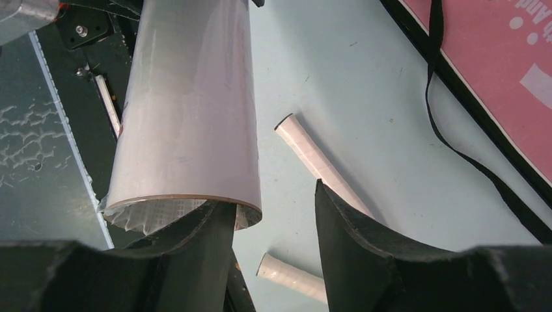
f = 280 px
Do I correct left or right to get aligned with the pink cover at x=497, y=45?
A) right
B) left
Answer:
A) right
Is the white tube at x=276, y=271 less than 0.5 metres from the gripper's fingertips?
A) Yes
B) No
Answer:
A) Yes
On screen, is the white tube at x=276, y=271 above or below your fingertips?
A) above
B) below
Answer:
B) below
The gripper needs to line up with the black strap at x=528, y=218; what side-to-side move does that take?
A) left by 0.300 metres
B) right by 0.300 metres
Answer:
B) right by 0.300 metres
